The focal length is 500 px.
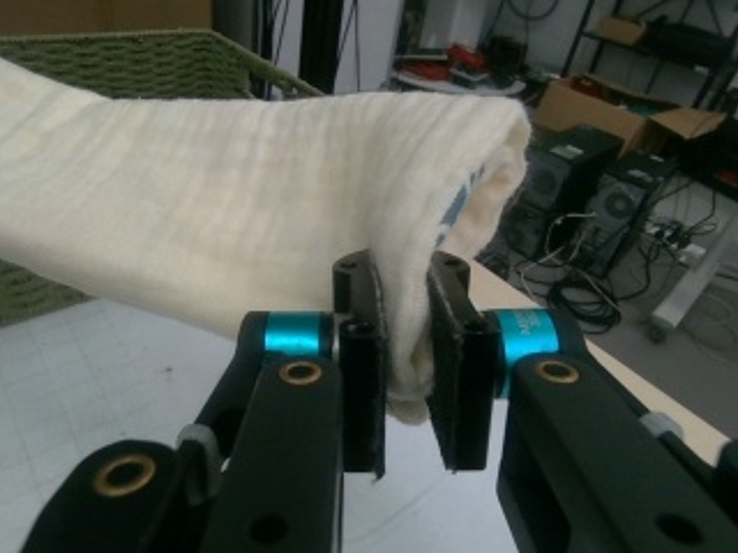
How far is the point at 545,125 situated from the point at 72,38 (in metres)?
2.435

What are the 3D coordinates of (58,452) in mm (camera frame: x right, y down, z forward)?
(-174, 99, 271)

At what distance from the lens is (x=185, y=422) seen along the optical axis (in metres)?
0.300

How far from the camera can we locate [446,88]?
2727 millimetres

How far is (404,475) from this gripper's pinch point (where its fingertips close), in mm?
214

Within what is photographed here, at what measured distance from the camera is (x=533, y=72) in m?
3.096

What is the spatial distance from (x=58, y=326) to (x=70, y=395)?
6.6 centimetres

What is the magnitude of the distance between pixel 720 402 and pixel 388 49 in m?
1.923

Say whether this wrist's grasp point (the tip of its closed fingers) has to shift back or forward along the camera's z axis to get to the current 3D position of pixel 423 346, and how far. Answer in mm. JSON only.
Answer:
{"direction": "back", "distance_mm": 19}

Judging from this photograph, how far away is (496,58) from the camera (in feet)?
9.858

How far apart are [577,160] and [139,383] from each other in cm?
150.0

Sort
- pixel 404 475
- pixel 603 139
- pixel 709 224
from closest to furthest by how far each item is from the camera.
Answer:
pixel 404 475 → pixel 603 139 → pixel 709 224

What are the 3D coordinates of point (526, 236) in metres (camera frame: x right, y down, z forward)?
(0.519, -0.133, 1.680)

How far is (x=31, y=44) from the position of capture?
18.12 inches

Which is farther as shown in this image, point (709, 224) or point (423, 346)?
point (709, 224)

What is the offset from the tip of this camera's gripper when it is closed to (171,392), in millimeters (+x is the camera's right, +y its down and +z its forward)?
(-130, 66, 202)

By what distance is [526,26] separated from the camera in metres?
3.126

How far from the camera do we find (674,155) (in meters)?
2.506

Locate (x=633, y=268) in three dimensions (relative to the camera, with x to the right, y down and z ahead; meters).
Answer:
(0.921, -0.028, 1.793)

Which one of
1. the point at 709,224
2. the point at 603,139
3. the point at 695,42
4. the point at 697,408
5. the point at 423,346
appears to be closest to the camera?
the point at 423,346

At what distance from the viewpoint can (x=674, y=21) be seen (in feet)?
8.689

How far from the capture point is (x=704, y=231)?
2121mm

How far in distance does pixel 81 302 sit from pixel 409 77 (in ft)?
8.660

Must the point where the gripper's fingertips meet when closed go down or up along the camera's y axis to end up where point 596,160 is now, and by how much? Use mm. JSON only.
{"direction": "up", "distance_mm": 374}

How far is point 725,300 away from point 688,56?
1313 mm

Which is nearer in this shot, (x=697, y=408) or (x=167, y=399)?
(x=167, y=399)

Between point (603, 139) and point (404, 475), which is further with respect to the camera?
point (603, 139)
